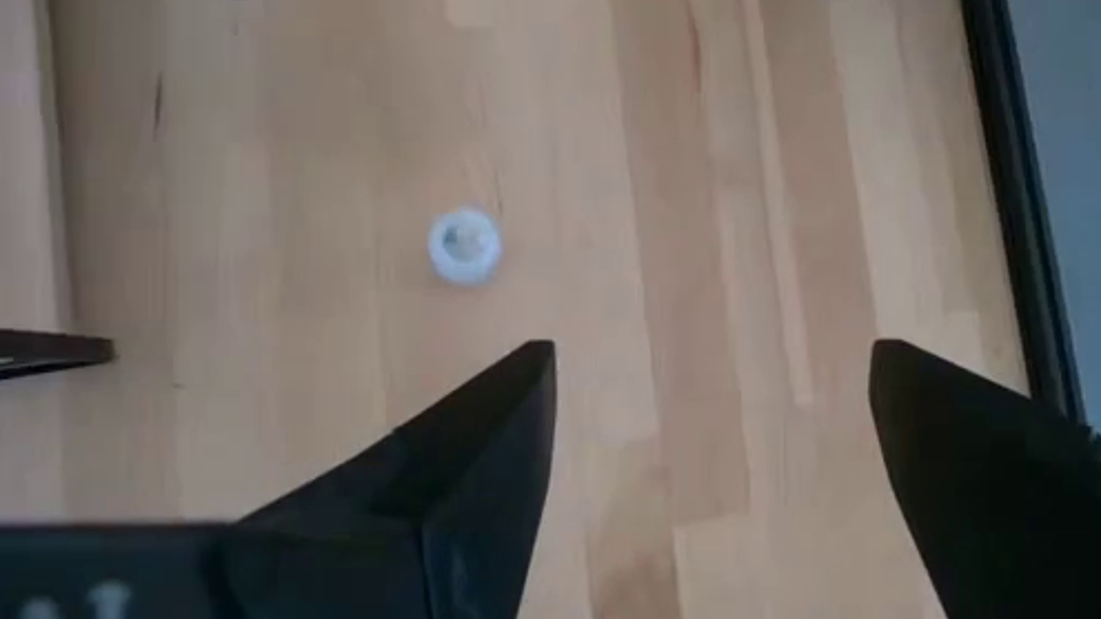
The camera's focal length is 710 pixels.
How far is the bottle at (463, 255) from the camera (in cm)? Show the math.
True span ≈ 4.1 cm
Endpoints: (463, 207), (463, 282)
Apparent span = 282 − 207 = 75 px
Distance from the camera = focal length × true span ÷ apparent span = 710 × 4.1 ÷ 75 = 38.8 cm
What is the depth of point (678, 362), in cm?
39.8
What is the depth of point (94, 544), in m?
0.034
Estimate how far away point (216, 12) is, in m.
0.368
